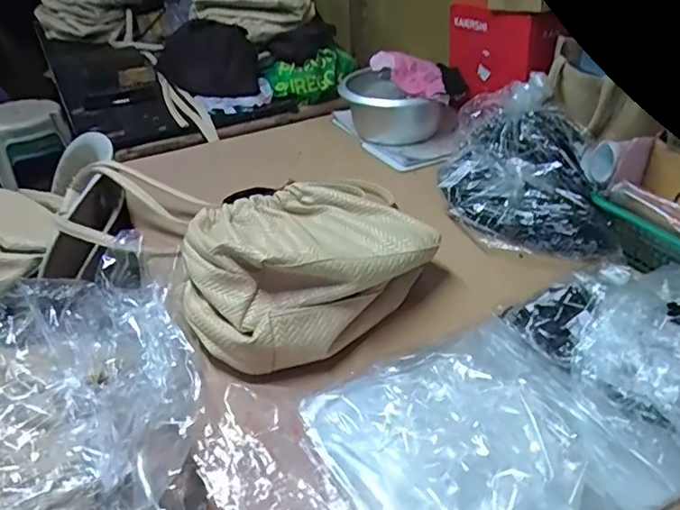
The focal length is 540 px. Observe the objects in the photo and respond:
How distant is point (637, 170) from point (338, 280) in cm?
43.4

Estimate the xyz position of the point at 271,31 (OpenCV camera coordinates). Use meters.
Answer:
(-0.181, -0.592, 1.445)

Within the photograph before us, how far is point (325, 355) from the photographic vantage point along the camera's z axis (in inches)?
22.45

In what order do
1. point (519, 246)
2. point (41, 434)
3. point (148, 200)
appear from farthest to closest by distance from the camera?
point (148, 200) > point (519, 246) > point (41, 434)

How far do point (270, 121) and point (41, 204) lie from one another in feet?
1.86

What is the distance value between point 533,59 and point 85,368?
83.2 cm

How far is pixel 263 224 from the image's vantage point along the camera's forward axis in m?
0.72

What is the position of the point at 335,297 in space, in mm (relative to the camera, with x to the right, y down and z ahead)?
(-4, 45, 568)

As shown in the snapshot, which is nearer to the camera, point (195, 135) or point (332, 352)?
point (332, 352)

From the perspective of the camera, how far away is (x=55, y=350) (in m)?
0.62

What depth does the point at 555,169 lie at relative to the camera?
2.384 ft

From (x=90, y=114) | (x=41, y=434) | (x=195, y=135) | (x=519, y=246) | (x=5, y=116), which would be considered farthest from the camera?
(x=5, y=116)

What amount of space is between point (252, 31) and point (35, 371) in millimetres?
1128

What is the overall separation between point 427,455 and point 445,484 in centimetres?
2.7

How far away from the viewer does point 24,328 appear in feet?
1.96

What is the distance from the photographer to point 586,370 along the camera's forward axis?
20.36 inches

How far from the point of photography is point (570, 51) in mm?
877

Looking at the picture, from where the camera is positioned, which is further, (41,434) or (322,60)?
(322,60)

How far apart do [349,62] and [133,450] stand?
1.27m

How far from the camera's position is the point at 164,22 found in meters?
2.12

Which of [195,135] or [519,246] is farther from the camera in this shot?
[195,135]

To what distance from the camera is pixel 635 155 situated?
2.271ft

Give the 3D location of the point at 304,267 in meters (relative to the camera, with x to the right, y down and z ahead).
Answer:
(-0.036, 0.012, 0.556)
